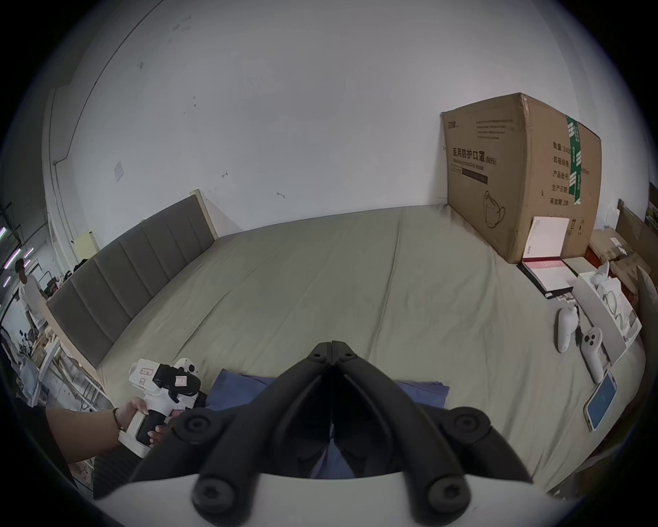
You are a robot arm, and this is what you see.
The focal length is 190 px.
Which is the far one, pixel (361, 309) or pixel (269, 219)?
Pixel (269, 219)
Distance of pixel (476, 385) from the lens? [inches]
8.5 inches
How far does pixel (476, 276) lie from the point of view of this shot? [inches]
16.6 inches
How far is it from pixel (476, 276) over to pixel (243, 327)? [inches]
24.5 inches
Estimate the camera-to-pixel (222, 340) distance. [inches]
16.4 inches
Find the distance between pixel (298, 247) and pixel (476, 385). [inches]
28.2 inches
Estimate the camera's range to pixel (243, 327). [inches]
17.5 inches
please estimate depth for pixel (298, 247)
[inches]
30.4 inches
